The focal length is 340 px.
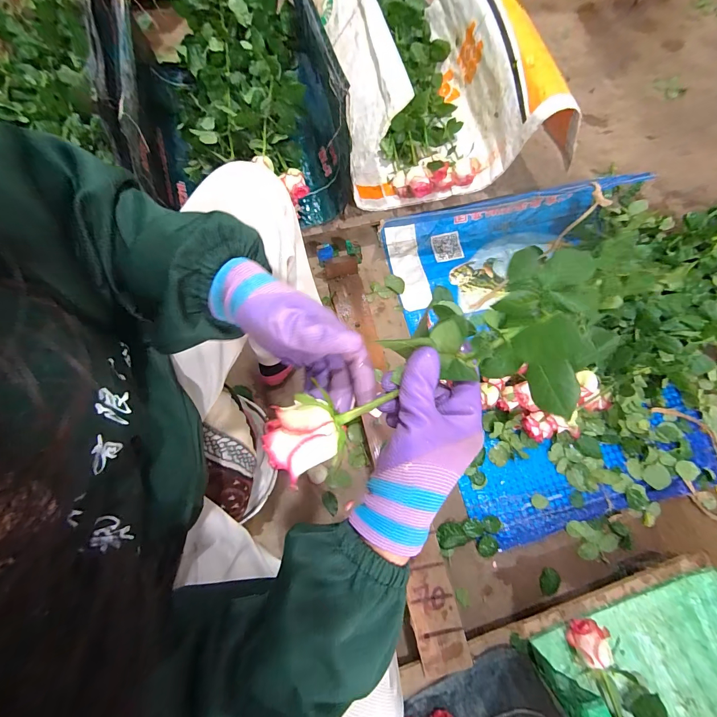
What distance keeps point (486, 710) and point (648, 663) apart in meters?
0.286

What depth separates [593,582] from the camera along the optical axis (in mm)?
689

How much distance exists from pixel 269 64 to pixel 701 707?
1.450 metres

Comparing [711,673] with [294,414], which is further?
[711,673]

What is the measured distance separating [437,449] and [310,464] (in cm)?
9.2

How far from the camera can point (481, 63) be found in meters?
0.813

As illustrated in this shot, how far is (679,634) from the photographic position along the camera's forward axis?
593 mm

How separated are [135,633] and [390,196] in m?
0.882

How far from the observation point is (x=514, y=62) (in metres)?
0.731

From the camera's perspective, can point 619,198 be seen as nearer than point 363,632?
No

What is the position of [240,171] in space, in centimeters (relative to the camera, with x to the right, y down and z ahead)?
(-14.7, -23.2, 42.8)

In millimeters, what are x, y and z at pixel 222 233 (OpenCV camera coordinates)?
(-115, -105, 290)

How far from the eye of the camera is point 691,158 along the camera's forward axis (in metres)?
1.026

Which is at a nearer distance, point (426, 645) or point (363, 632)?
point (363, 632)

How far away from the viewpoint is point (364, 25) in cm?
70.2

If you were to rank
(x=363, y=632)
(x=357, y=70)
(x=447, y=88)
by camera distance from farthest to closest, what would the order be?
(x=447, y=88) → (x=357, y=70) → (x=363, y=632)

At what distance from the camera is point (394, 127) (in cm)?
80.2

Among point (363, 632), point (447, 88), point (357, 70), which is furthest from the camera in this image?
point (447, 88)

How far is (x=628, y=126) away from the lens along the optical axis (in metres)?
1.063

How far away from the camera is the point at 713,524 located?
0.733 m

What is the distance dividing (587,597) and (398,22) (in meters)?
1.353

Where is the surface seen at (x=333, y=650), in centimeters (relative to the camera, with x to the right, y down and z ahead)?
(-1.6, 18.2, 21.5)

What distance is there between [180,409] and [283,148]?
26.57 inches
